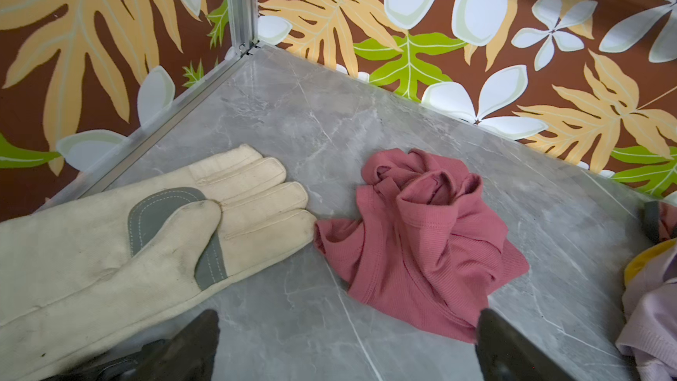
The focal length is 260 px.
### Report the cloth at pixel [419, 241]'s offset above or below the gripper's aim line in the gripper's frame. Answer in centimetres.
down 6 centimetres

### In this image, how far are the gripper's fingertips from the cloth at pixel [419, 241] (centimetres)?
about 15 centimetres

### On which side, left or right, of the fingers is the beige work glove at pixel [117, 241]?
left

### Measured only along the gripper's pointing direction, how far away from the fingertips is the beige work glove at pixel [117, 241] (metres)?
about 0.12 metres

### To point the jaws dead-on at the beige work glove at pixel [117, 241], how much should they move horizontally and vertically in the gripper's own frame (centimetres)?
left 20 centimetres / down 6 centimetres

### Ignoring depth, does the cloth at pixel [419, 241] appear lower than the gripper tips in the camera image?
no

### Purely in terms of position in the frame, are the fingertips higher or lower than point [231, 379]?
higher

